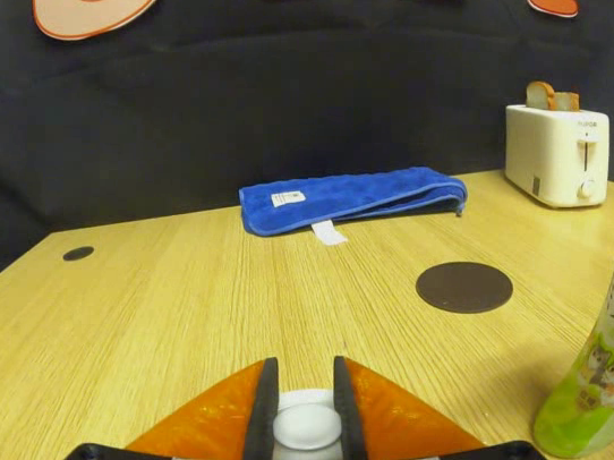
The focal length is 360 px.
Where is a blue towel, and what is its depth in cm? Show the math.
Pixel: (286, 204)
Endpoints: (242, 212), (465, 186)
Size in pixels = √((465 − 242)² + (212 − 186)²) = 225 px
Actual size ≈ 33.5 cm
Distance from the camera = focal length × actual size / size in pixels = 360 × 33.5 / 225 = 53.6 cm
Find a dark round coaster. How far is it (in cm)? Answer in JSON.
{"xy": [462, 287], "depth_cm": 31.3}
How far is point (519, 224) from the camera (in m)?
0.414
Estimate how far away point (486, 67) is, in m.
0.506
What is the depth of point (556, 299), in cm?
26.0
